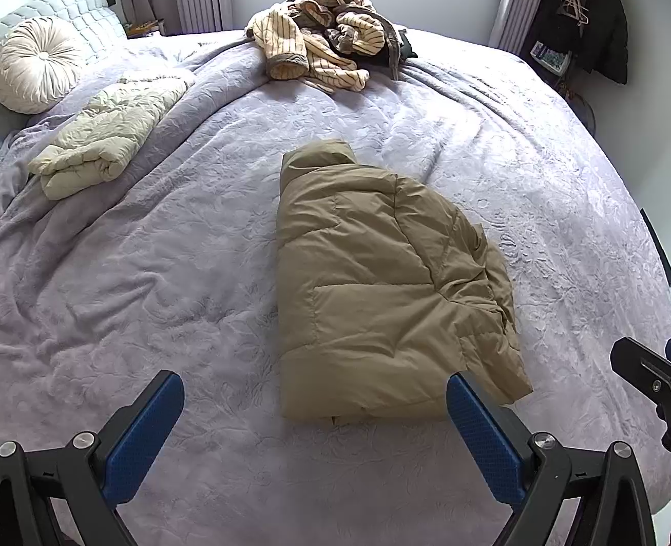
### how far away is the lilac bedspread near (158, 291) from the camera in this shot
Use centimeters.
39.8cm

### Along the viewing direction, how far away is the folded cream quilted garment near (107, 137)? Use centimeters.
42.6cm

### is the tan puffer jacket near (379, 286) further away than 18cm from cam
yes

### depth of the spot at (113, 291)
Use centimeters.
38.7cm

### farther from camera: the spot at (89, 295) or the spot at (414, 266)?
the spot at (89, 295)

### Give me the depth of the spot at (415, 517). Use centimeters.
26.4cm

